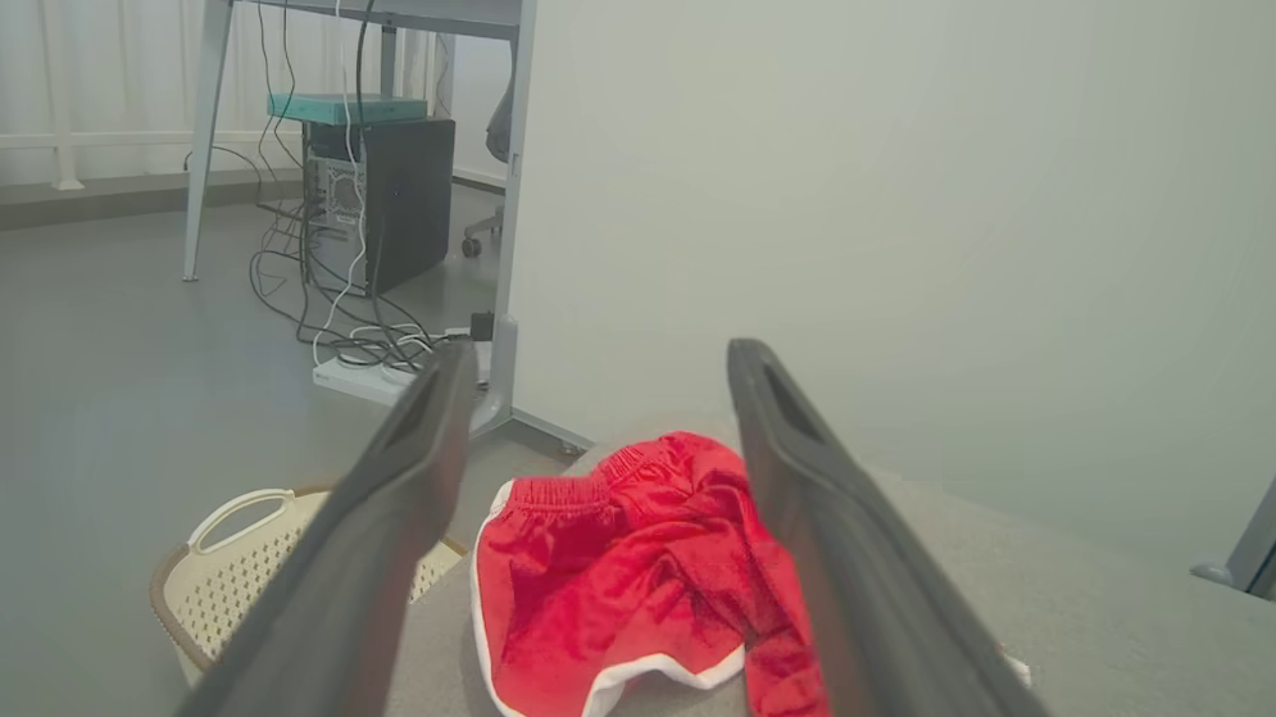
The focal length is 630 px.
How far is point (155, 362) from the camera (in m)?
1.249
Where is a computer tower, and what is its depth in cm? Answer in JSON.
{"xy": [394, 166], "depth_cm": 165.5}
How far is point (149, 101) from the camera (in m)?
2.118
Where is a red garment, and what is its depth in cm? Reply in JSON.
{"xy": [634, 572], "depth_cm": 31.3}
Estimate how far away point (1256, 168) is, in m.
0.550
